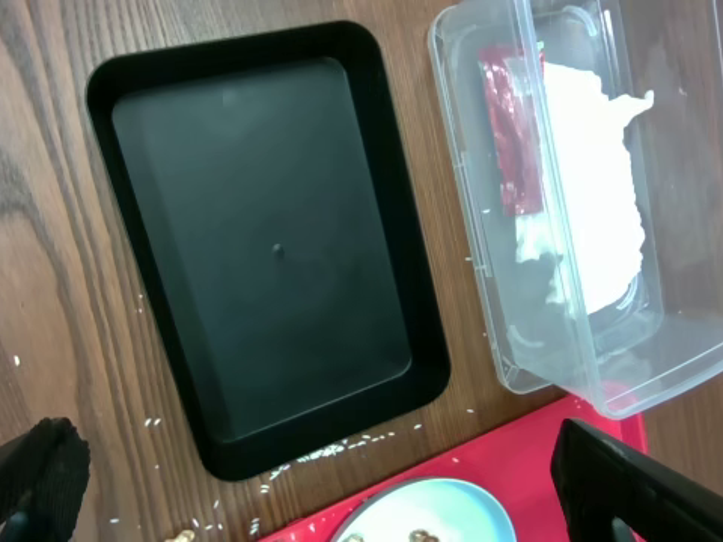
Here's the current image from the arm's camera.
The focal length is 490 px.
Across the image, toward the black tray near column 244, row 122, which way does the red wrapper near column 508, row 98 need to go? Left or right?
Left.
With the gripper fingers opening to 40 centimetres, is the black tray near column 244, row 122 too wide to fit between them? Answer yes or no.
No.
